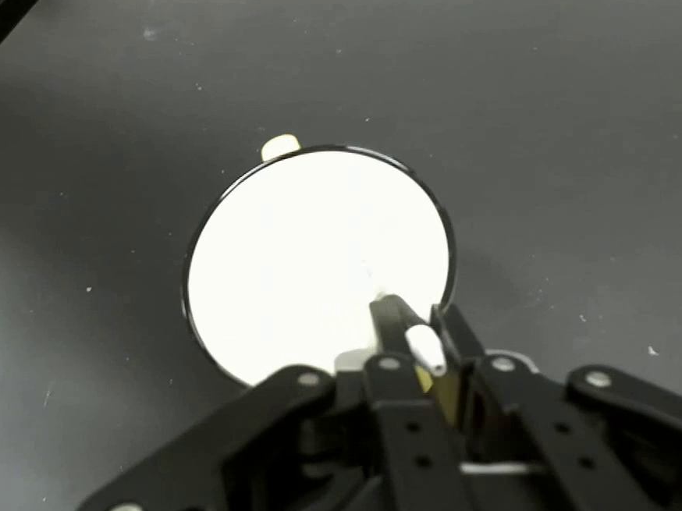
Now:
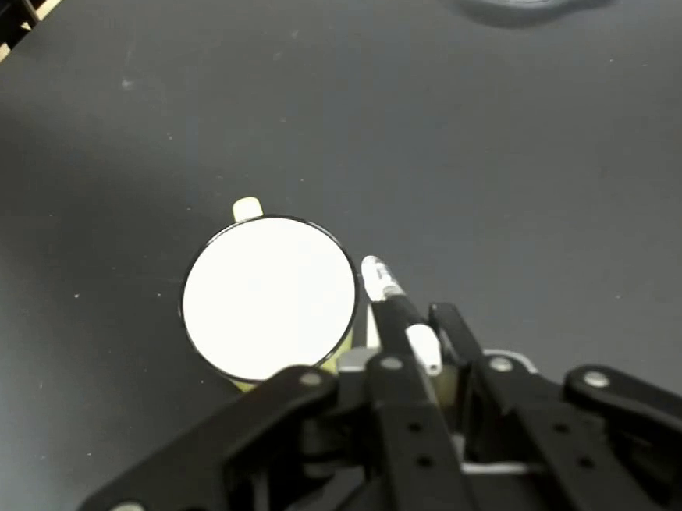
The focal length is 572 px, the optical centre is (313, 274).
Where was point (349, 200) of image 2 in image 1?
[434, 138]
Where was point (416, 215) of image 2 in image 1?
[532, 149]
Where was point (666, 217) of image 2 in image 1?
out of view
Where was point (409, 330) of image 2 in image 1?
on the gripper
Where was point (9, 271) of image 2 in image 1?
[13, 263]
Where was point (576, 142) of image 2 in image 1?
out of view
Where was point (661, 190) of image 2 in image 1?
out of view
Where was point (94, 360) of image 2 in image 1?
[107, 370]
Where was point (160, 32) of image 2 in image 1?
out of view
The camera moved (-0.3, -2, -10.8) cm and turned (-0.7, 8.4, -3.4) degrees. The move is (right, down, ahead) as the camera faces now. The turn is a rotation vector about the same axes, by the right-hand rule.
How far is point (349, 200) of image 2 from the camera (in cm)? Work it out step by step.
In image 1: (434, 138)
Lens distortion: small
Corrected for the turn = (434, 138) rotated by (0.7, -8.4, 3.4) degrees = (357, 138)
Parallax in y = 138 - 200 = -62 px
Pixels from centre = 138 - 274 = -136 px
Depth = (focal length * move down - pixels from centre * move ahead) / parallax = (572 * (-2) - (-136) * (-10.8)) / (-62) = (-1144 - 1468.8) / (-62) = -2612.8 / (-62) = 42.1 cm
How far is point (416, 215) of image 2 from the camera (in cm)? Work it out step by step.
In image 1: (532, 149)
Lens distortion: small
Corrected for the turn = (532, 149) rotated by (0.7, -8.4, 3.4) degrees = (448, 158)
Parallax in y = 158 - 215 = -57 px
Pixels from centre = 158 - 274 = -116 px
Depth = (focal length * move down - pixels from centre * move ahead) / parallax = (572 * (-2) - (-116) * (-10.8)) / (-57) = (-1144 - 1252.8) / (-57) = -2396.8 / (-57) = 42.0 cm
